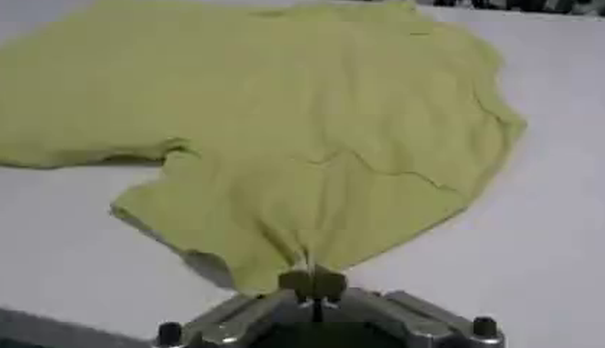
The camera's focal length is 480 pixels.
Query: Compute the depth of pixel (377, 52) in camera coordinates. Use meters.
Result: About 0.509 meters.
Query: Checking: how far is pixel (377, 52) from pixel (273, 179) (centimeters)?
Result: Somewhere around 27.1 centimeters.
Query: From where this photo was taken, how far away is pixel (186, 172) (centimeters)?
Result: Its depth is about 30.5 centimeters.
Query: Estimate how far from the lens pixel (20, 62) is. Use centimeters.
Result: Looks like 47.7 centimeters.
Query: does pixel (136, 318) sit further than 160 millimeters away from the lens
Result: Yes
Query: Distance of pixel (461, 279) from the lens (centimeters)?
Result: That's 23.5 centimeters.
